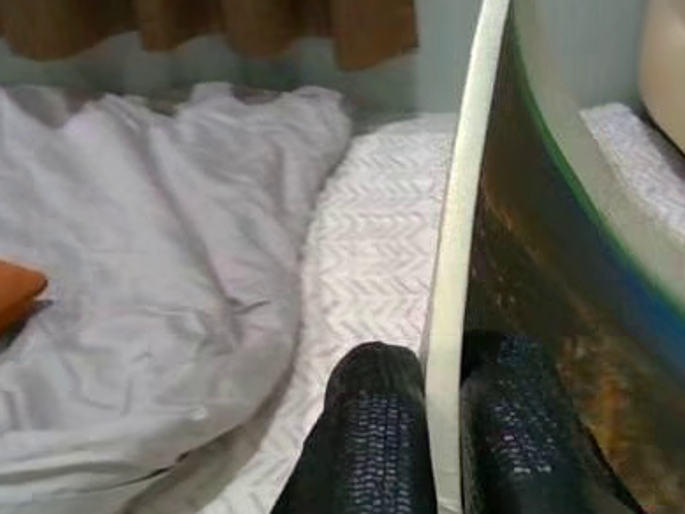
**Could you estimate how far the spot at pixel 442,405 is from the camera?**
The spot at pixel 442,405 is at a depth of 7.5 cm.

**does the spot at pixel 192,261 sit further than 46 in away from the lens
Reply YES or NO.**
NO

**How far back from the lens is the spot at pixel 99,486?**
The camera sees the spot at pixel 99,486 at a depth of 42.4 cm.

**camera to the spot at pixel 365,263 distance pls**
The spot at pixel 365,263 is at a depth of 73.0 cm.

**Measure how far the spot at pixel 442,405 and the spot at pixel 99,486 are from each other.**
The straight-line distance between the spot at pixel 442,405 and the spot at pixel 99,486 is 40.1 cm.

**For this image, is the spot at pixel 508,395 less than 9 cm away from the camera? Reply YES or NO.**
YES

